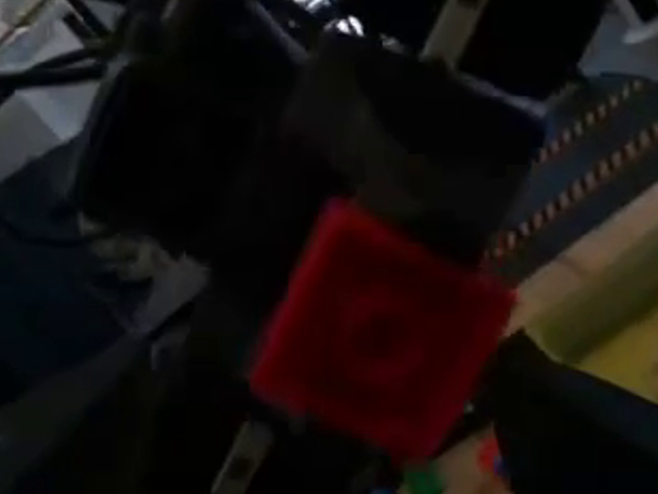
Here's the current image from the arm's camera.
Looking at this photo, is the point at column 251, row 407 or the point at column 16, row 441 farther from where the picture was taken? Answer: point at column 251, row 407
How much larger is the depth of the point at column 253, row 477 than that of the point at column 359, row 396 in mm? Answer: 82
Does the point at column 481, row 11 lie beyond 300 mm of the camera? Answer: No
